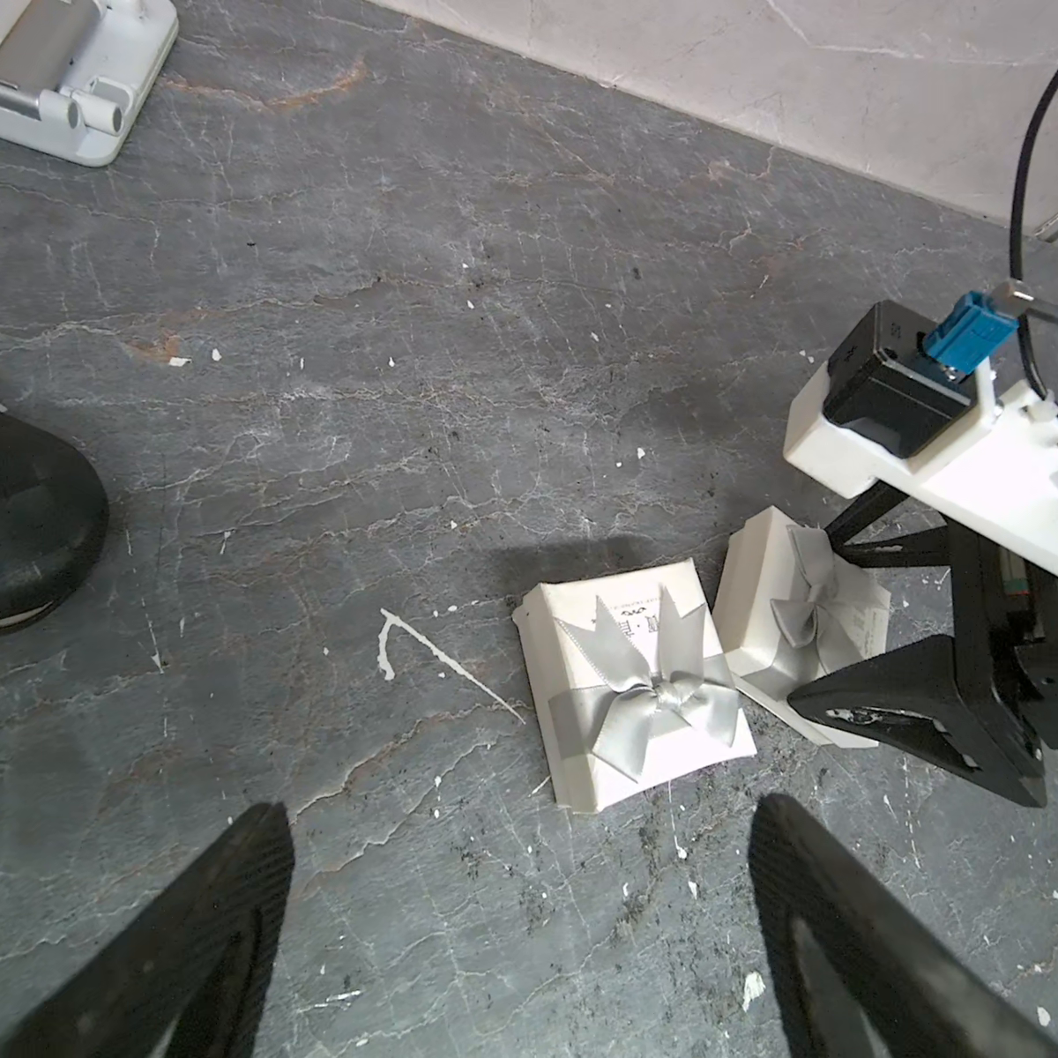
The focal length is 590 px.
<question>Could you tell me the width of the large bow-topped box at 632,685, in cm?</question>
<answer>7.6 cm.</answer>
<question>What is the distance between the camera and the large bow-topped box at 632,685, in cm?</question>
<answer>21.3 cm.</answer>
